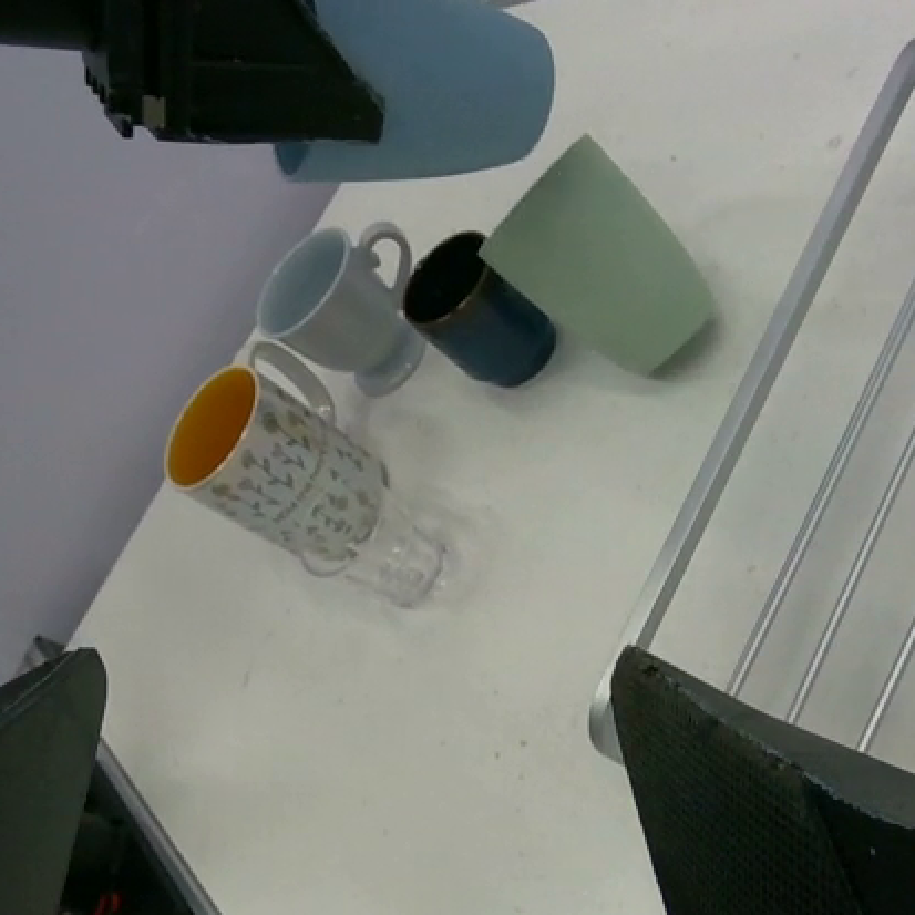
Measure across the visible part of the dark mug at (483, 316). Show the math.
True span ≈ 9.5 cm
Edge pixels: (425, 258), (538, 371)
Span in the image = √((538 − 425)² + (371 − 258)²) = 160 px
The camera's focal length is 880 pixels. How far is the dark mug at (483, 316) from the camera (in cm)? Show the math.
Distance from the camera = focal length × true span / span in the image = 880 × 9.5 / 160 = 52.2 cm
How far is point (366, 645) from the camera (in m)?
0.53
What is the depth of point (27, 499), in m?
0.78
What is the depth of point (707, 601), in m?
0.39
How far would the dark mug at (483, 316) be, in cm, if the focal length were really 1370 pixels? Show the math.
Distance from the camera = focal length × true span / span in the image = 1370 × 9.5 / 160 = 81.3 cm
